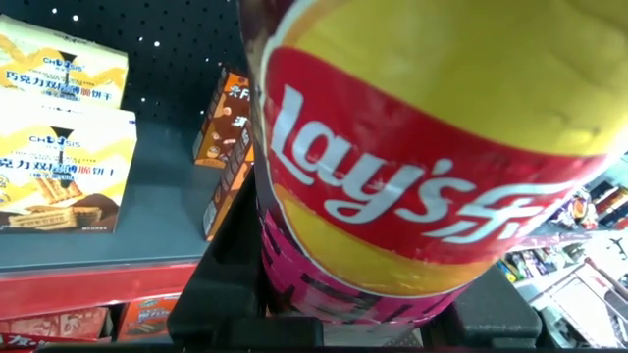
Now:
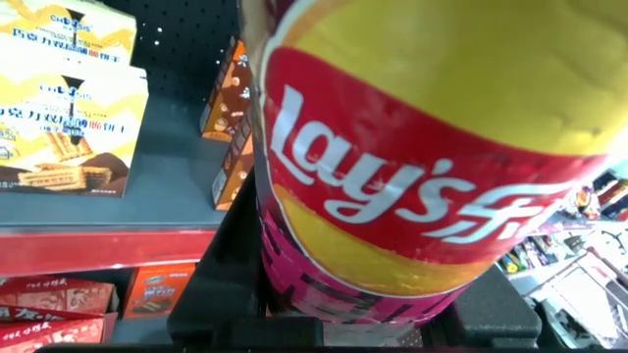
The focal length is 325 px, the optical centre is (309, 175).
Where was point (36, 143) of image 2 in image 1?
[26, 189]
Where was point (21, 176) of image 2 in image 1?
[11, 218]
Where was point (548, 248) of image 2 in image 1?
[546, 257]
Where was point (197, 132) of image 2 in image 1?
[190, 159]
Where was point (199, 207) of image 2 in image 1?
[190, 239]
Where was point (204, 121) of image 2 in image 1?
[197, 148]
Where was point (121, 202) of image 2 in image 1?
[112, 238]
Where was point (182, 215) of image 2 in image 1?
[172, 248]
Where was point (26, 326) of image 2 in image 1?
[20, 351]
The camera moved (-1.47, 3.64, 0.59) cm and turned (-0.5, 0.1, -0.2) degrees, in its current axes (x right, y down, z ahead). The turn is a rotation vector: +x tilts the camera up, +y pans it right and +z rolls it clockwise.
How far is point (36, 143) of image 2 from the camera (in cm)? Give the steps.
In image 1: (26, 189)
Lens distortion: small
Without the rotation = (26, 189) rotated by (0.5, -0.1, 0.2) degrees = (25, 185)
Disparity in y = 185 − 143 = 42 px
Pixels from centre = 185 − 175 = 10 px
Depth = (focal length × move down − pixels from centre × move ahead) ÷ disparity = (325 × 3.64 − 10 × 0.59) ÷ 42 = (1183 − 5.9) ÷ 42 = 1177.1 ÷ 42 = 28.0 cm
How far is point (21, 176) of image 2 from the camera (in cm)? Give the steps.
In image 1: (11, 218)
Lens distortion: small
Without the rotation = (11, 218) rotated by (0.5, -0.1, 0.2) degrees = (10, 214)
Disparity in y = 214 − 176 = 38 px
Pixels from centre = 214 − 175 = 39 px
Depth = (focal length × move down − pixels from centre × move ahead) ÷ disparity = (325 × 3.64 − 39 × 0.59) ÷ 38 = (1183 − 23.01) ÷ 38 = 1159.99 ÷ 38 = 30.5 cm
